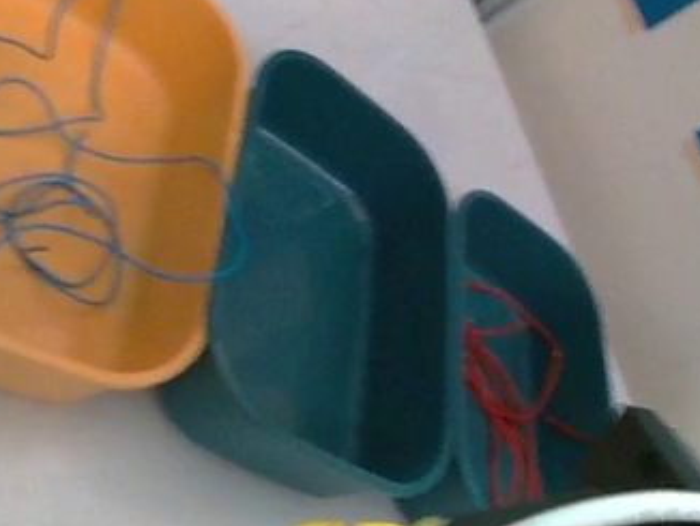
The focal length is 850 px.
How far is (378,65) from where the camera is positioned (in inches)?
26.93

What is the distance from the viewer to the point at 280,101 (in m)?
0.517

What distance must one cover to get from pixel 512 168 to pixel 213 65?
1.244ft

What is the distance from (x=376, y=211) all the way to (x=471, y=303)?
111 millimetres

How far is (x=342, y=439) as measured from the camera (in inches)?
18.95

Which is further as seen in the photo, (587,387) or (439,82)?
(439,82)

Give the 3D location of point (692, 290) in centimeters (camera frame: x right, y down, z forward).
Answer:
(31.7, 2.6, 78.5)

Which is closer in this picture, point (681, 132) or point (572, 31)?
point (681, 132)

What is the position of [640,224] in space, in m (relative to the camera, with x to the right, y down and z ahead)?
(0.280, -0.037, 0.817)

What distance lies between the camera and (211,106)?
0.457m

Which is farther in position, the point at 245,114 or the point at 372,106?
the point at 372,106

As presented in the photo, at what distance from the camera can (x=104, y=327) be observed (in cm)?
40.0

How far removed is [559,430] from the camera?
598 millimetres

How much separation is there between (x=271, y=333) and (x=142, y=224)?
3.75 inches

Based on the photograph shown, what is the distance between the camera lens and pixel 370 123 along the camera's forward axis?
0.536 m

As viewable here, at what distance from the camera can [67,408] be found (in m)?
0.375

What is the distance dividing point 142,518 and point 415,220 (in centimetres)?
26.5
